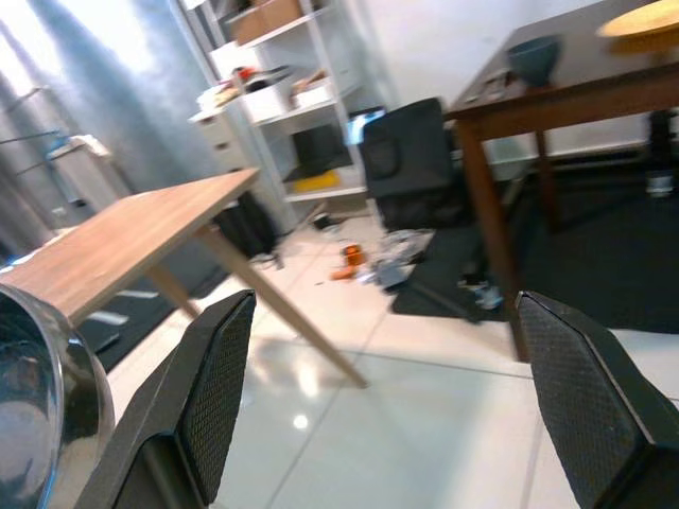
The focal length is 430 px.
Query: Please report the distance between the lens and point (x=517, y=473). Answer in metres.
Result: Approximately 0.796 metres.
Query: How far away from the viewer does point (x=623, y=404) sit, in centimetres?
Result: Approximately 6.8 centimetres.
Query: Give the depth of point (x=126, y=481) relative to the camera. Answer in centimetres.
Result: Approximately 6.1 centimetres.
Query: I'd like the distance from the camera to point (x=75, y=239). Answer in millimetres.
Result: Approximately 979 millimetres.
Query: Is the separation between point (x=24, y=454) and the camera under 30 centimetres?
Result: Yes.
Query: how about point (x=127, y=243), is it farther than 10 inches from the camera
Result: Yes.
